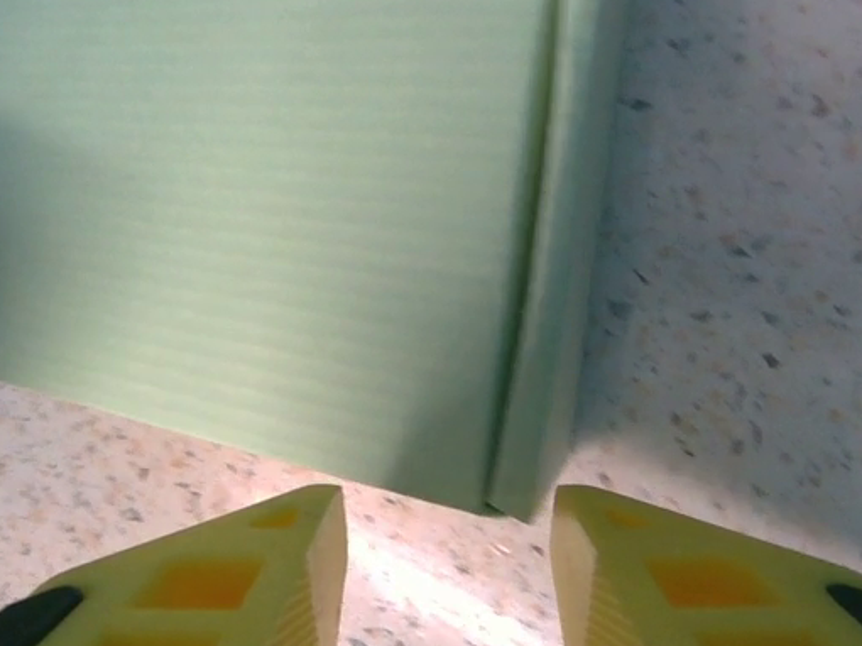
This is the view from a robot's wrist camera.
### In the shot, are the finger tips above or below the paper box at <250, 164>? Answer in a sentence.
The finger tips appear below the paper box at <250, 164> in the shot.

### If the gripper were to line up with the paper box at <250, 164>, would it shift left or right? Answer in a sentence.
Measured against the claw, the paper box at <250, 164> lies left.

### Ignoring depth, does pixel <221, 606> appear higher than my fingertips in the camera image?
No.

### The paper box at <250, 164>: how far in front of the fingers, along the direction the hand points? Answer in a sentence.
Only counting the approach direction, the paper box at <250, 164> is forward of the fingertip plane by 4.0 centimetres.

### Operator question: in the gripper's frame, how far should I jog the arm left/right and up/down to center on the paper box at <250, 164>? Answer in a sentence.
To center the paper box at <250, 164> on the tool axis, the gripper moves 3.3 centimetres to the left and 3.9 centimetres up.

